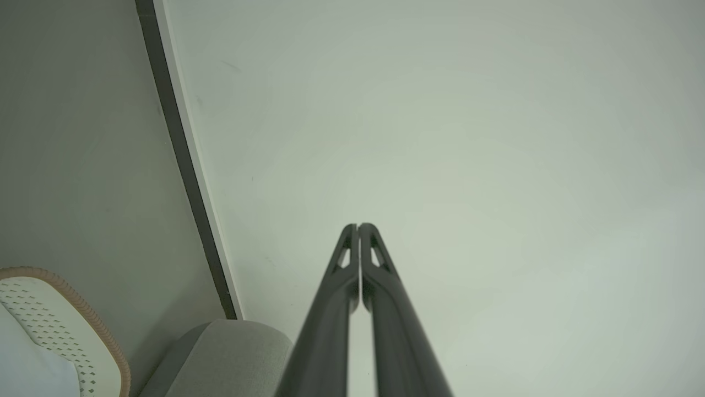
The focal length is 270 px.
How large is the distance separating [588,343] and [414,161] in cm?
103.7

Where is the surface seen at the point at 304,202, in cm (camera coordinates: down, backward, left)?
(-2.7, -76.7, 13.9)

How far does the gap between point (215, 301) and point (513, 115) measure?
1061 millimetres

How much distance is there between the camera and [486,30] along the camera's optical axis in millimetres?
566

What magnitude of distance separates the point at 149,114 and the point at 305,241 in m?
0.51

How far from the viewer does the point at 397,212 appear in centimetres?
77.5

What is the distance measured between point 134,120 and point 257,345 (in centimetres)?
60.2

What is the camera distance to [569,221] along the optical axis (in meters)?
0.77

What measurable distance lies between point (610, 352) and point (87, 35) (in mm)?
1848

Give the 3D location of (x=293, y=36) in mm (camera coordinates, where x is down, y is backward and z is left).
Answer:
(-384, -578, 131)

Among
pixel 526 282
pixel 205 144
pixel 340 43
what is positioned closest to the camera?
pixel 340 43

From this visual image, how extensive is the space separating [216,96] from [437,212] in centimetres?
64.9

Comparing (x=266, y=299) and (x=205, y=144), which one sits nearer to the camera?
(x=205, y=144)

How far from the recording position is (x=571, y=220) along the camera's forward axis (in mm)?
763

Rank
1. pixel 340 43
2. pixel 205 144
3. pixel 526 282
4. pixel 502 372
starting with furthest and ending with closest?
pixel 502 372
pixel 526 282
pixel 205 144
pixel 340 43

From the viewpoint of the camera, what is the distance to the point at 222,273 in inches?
34.83

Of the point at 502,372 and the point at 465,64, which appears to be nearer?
the point at 465,64

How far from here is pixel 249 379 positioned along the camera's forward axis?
59.2cm

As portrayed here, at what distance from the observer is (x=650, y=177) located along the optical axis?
68.5 cm

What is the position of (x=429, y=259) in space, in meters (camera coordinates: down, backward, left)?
(0.153, -0.850, -0.239)

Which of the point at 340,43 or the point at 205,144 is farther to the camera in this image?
the point at 205,144

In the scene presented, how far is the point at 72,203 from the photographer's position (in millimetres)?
448

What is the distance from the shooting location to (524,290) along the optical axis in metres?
0.89
